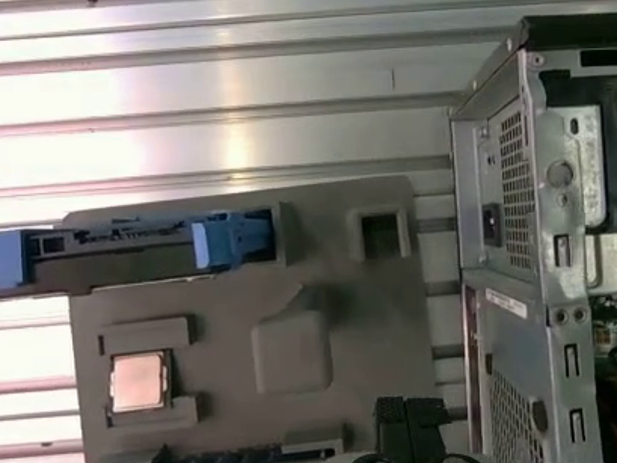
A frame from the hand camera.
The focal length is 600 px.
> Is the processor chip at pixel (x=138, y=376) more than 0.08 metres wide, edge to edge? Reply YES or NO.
NO
